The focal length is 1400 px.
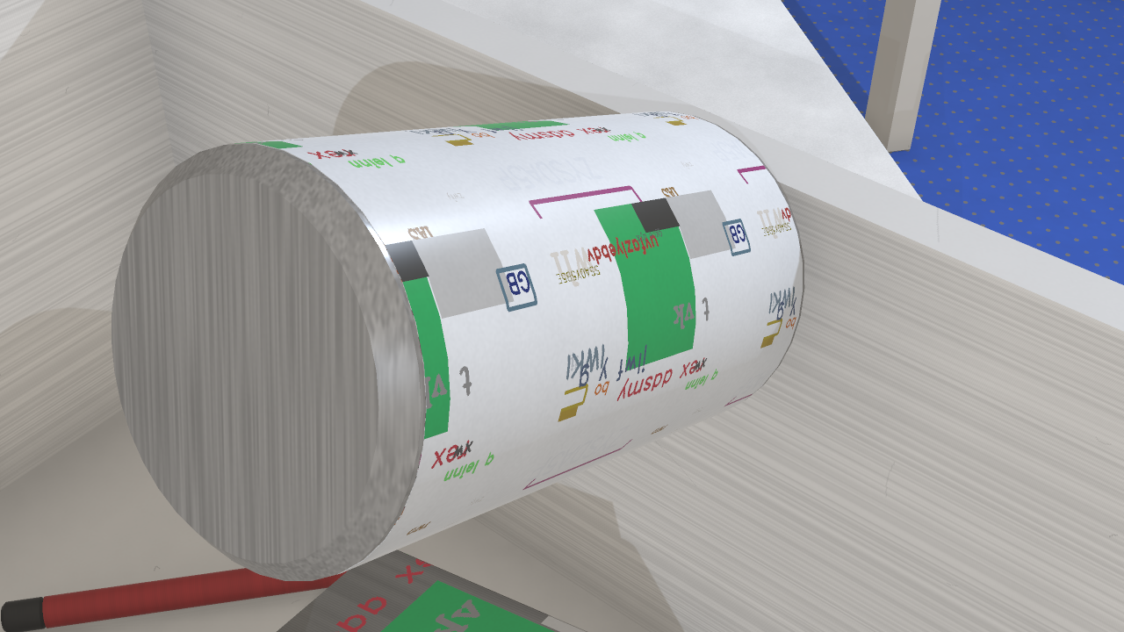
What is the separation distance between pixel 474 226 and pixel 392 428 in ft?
0.112

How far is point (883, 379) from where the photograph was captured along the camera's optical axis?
294mm

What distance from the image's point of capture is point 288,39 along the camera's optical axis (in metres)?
0.368

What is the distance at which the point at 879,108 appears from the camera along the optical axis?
2114 millimetres

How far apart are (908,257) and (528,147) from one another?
0.085 metres

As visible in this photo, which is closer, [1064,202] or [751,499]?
[751,499]

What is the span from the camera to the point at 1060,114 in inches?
86.79

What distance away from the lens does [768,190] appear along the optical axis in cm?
27.5

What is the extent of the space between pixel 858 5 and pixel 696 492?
224.6 cm

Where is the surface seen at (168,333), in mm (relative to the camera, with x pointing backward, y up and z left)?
(-213, -3, 60)

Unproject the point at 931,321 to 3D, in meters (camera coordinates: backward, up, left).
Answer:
(-0.278, -0.001, -0.073)

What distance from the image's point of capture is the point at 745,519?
34.8cm

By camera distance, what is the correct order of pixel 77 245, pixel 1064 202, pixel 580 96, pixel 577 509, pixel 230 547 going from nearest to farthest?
pixel 230 547 → pixel 580 96 → pixel 577 509 → pixel 77 245 → pixel 1064 202

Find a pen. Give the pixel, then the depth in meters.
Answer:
(147, 599), 0.400 meters

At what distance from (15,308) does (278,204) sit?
253 millimetres

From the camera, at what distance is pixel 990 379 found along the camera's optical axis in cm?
27.6

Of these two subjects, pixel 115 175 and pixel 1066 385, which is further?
pixel 115 175

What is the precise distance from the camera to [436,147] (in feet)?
0.719
